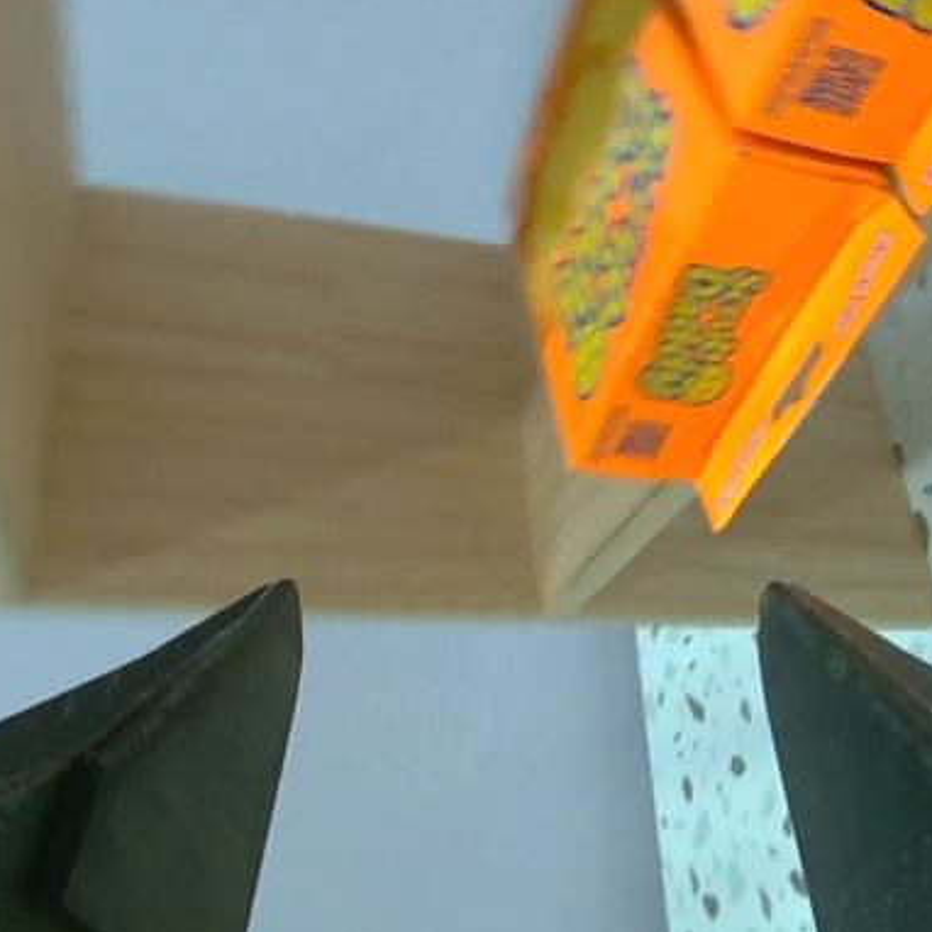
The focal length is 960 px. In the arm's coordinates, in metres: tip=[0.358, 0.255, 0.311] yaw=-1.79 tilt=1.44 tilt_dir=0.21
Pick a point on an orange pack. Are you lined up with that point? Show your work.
Orange pack: at (872, 25)
Spot straight below the gripper: right of the picture
Gap right in the picture ≈ 0.015 m (measured parallel to the ground, though from here the point appears left of the landing spot)
Gap up in the picture ≈ 0.110 m
Picture right, in the arm's axes = (cos(yaw), sin(yaw)) = (cos(-1.79), sin(-1.79)) = (-0.217, -0.976)
Picture up, in the arm's axes = (-sin(yaw), cos(yaw)) = (0.976, -0.217)
Move = gap right × picture right + gap up × picture up = 0.015 × (-0.217, -0.976) + 0.110 × (0.976, -0.217) = (0.104, -0.039) m
Goal = tip + move = (0.358, 0.255) + (0.104, -0.039) = (0.462, 0.216) m
Distance to move = √(0.104² + (-0.039)²) = 0.111 m
Lined up (within 0.02 m)? 0.111 ≥ 0.02, so no
